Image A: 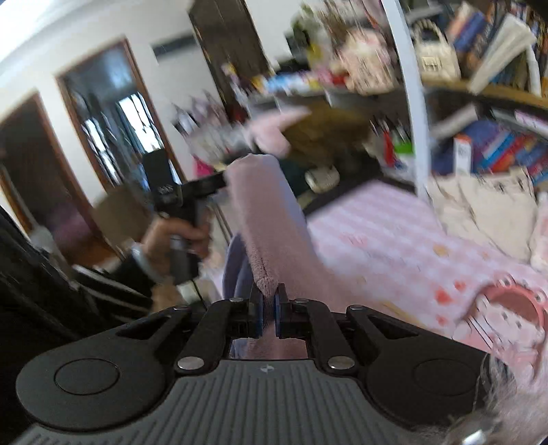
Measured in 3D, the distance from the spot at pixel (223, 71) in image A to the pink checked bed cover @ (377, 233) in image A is 2.24 metres.
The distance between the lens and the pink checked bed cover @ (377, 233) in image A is 0.58 metres.
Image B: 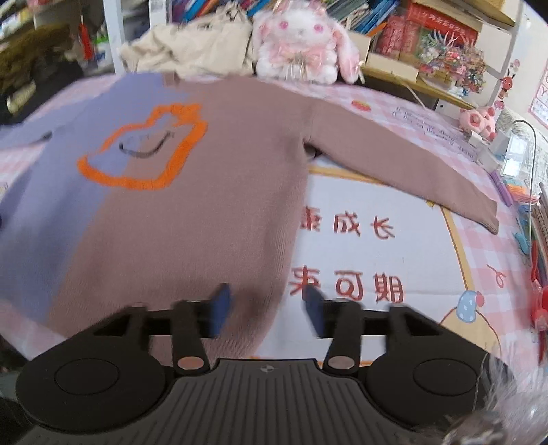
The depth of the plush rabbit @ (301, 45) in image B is 0.36 metres.
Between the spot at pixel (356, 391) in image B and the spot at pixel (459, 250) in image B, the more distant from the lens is the spot at pixel (459, 250) in image B.
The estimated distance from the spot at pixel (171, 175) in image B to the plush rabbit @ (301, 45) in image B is 0.34 metres.
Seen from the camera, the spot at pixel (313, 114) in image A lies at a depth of 0.83 metres.
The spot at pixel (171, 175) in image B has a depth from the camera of 0.24 metres.
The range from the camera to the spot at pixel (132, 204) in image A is 2.13 metres.
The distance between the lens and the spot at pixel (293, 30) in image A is 1.04 metres.
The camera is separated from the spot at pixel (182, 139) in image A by 2.54 metres.
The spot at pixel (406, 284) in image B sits 0.19 metres from the camera.
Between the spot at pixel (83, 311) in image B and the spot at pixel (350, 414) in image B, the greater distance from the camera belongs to the spot at pixel (83, 311) in image B.
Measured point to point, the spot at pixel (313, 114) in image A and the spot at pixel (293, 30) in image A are 0.66 metres apart.
